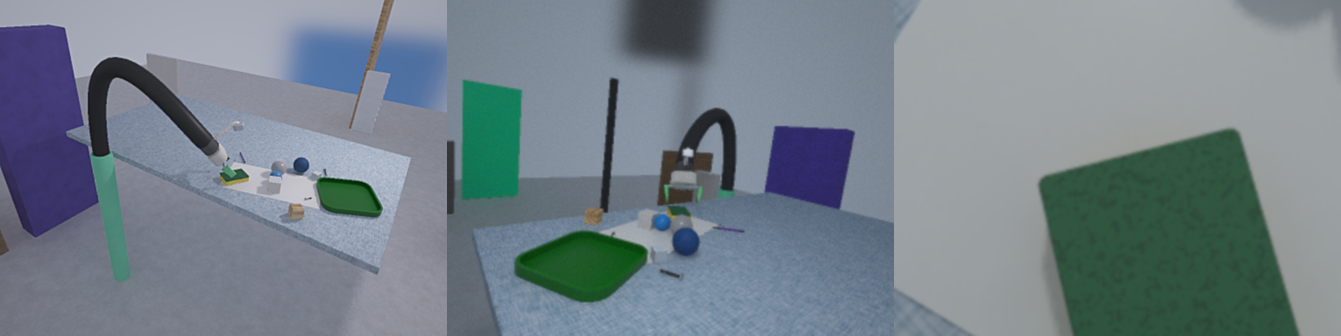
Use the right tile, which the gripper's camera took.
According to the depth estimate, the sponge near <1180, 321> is 18.2 centimetres from the camera.
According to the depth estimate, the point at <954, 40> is 23.1 centimetres from the camera.
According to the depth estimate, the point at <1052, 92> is 22.5 centimetres from the camera.
